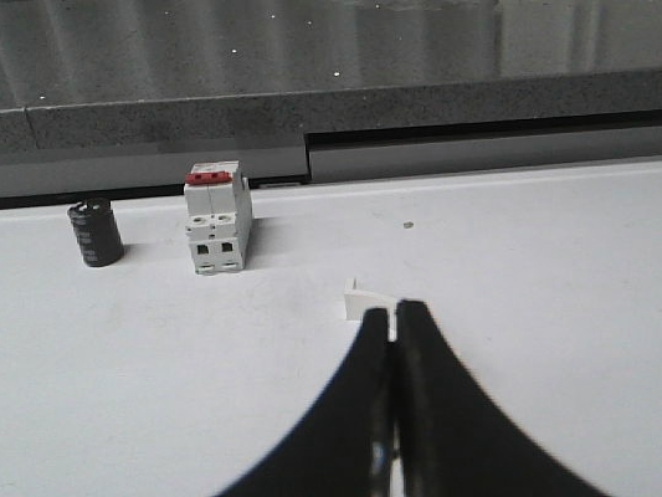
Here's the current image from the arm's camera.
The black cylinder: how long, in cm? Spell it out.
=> five centimetres
